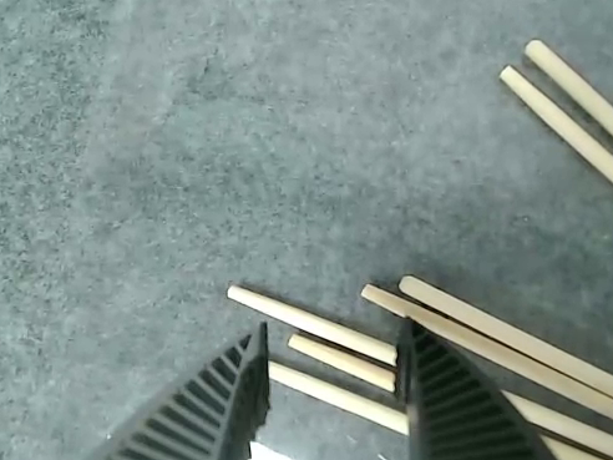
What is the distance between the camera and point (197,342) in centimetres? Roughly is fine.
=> 19 cm
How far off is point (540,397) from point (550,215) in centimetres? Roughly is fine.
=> 5 cm
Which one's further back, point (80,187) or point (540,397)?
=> Point (80,187)
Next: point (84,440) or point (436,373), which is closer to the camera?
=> Point (436,373)
